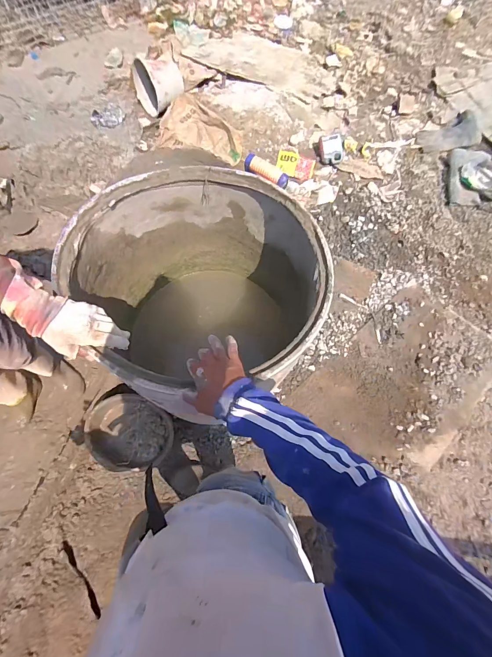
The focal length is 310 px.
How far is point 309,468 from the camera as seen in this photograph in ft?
1.21

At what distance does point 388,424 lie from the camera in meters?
1.37

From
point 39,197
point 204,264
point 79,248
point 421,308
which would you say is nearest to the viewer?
point 79,248

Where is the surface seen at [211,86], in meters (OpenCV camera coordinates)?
(-0.236, -1.636, 2.117)

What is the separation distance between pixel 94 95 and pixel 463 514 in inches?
123.26

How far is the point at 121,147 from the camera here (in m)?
1.88

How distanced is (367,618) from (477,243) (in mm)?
2021

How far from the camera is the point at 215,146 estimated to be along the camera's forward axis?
1889 mm

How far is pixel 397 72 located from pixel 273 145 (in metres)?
1.11

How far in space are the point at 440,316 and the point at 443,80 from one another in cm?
169.9

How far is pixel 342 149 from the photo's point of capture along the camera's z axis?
185.5 centimetres

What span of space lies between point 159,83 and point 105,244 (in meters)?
1.60

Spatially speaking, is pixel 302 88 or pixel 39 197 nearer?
pixel 39 197

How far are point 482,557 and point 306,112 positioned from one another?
2.46m

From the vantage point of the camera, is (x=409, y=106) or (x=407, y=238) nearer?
(x=407, y=238)

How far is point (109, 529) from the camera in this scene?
1159mm

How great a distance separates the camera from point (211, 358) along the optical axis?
1.693 feet

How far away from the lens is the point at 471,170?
1.70 m

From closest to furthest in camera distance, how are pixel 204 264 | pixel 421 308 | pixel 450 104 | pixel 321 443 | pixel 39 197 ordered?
pixel 321 443
pixel 204 264
pixel 421 308
pixel 39 197
pixel 450 104

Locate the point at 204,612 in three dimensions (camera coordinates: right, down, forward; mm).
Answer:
(-31, 214, 237)

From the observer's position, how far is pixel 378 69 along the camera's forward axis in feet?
7.09

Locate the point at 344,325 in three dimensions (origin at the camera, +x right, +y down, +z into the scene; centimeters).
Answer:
(48.4, -1.6, 153.4)

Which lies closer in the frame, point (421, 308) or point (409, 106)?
point (421, 308)
